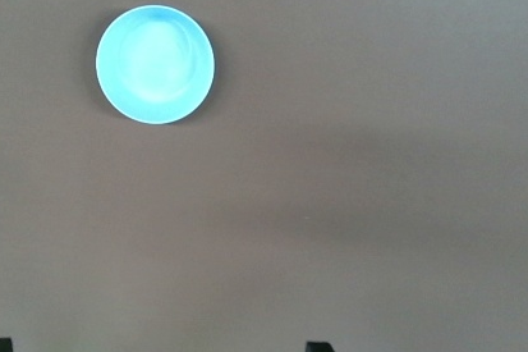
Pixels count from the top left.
- the light blue bowl measured width: 0.121 m
